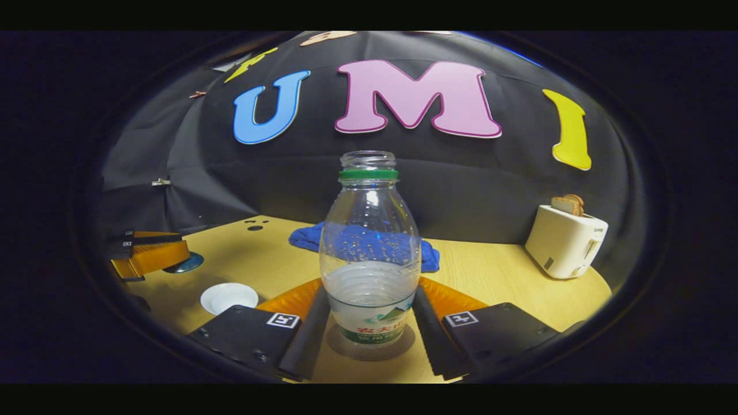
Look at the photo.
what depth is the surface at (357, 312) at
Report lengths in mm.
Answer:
106mm
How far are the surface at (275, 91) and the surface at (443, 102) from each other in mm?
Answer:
512mm
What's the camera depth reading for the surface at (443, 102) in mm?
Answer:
353mm
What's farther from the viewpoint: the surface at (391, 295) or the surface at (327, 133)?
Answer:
the surface at (327, 133)
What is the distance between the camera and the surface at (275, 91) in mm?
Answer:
416mm
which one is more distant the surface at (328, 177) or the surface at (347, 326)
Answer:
the surface at (328, 177)
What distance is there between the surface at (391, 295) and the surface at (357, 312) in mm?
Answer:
27mm
